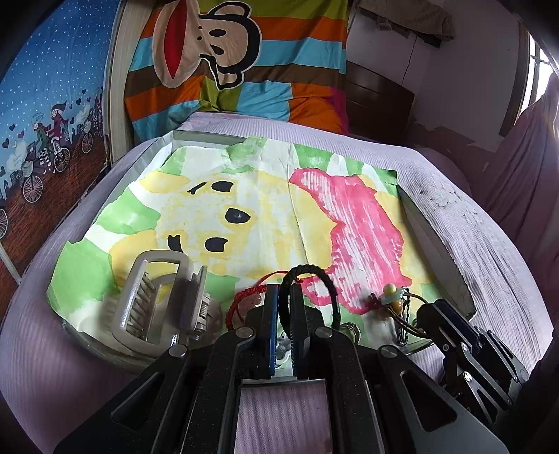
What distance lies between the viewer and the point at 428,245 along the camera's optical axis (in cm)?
24.2

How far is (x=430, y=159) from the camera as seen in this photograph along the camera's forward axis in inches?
35.02

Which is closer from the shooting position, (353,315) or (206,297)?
(206,297)

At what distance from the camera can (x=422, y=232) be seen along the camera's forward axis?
10.06 inches

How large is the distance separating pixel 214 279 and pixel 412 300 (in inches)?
7.44

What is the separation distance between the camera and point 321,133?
393mm

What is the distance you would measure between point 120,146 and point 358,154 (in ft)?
4.095

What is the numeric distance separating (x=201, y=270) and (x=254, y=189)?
0.138 m

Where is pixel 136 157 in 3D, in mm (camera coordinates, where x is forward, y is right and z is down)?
(288, -247, -134)

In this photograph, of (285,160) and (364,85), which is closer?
(285,160)

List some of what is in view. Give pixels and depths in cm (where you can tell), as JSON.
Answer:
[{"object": "red cord bracelet", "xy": [242, 295]}, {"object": "striped monkey blanket", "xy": [227, 59], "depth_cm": 88.8}, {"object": "black braided bracelet", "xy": [314, 276]}, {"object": "shallow tray", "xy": [433, 244], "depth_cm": 23.6}]

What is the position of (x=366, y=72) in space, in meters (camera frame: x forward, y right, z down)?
(1.110, 0.612, -1.160)

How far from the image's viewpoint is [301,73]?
985 millimetres

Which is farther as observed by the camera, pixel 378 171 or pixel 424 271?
pixel 378 171

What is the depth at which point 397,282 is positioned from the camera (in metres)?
0.195

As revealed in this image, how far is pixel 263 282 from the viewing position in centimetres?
15.3

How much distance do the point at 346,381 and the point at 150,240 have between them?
0.159 m

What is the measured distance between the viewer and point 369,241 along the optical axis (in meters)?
0.229
